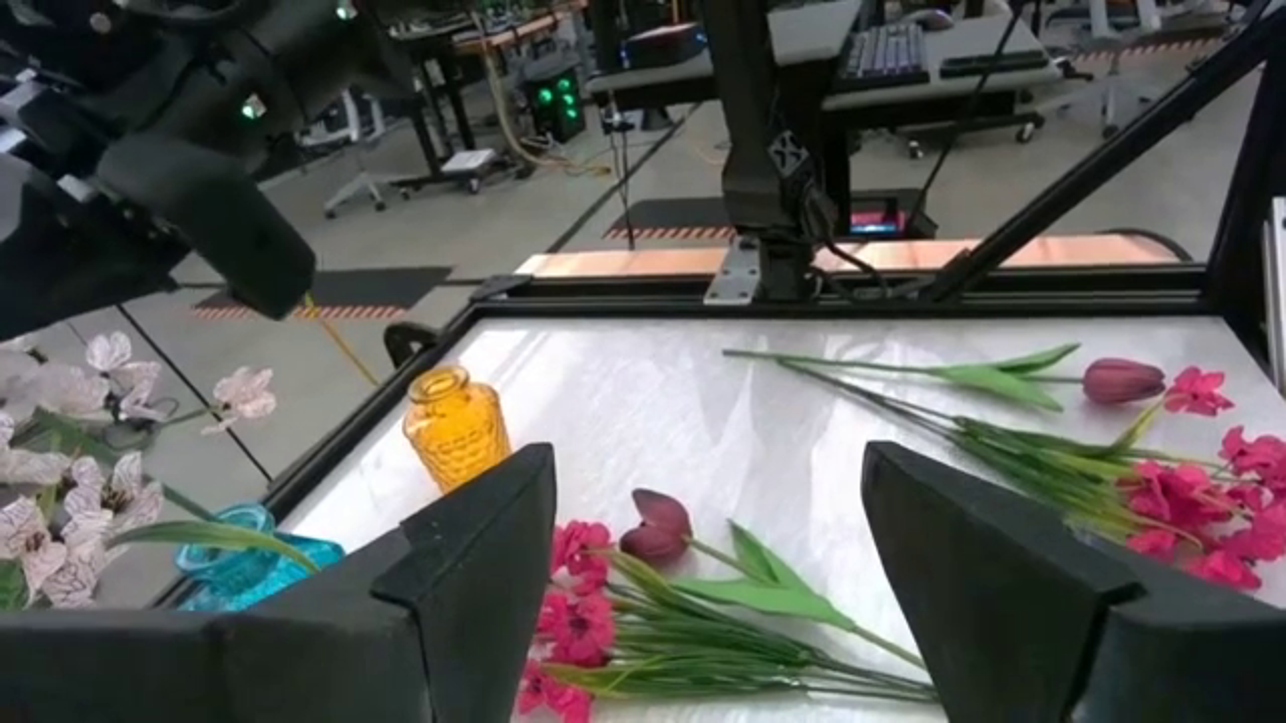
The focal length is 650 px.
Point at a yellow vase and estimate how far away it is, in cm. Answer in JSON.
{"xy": [453, 424], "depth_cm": 48.6}
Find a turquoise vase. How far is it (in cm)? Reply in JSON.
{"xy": [244, 575], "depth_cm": 33.8}
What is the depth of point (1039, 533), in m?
0.072
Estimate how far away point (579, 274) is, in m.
0.875
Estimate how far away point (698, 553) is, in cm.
43.4
